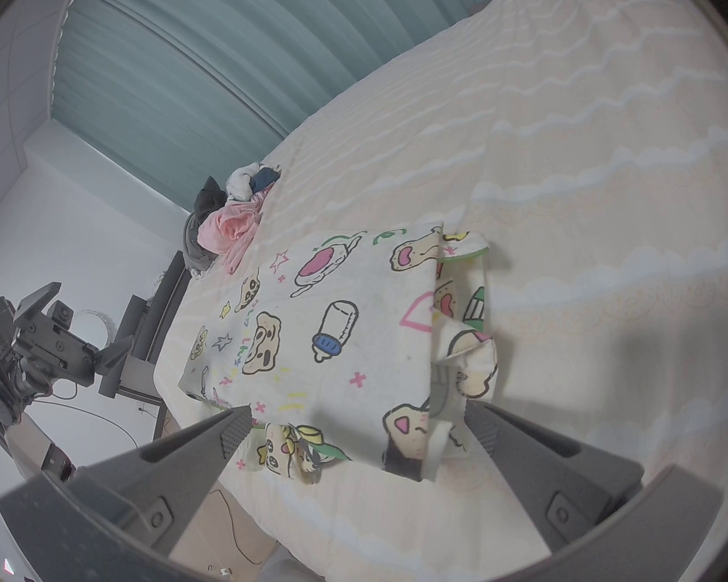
the surface at (202,411) distance from the surface at (229,107) (inches):
72.7
the surface at (229,170) camera depth (inches):
64.4
the surface at (390,475) depth from viewpoint (inches):
4.1
the surface at (347,435) z distance from camera (inches):
3.6
the surface at (202,411) range from camera (inches):
11.1
the surface at (287,337) observed depth (inches):
5.4
estimated 3D distance, the surface at (347,435) to the surface at (229,170) (inches):
87.6
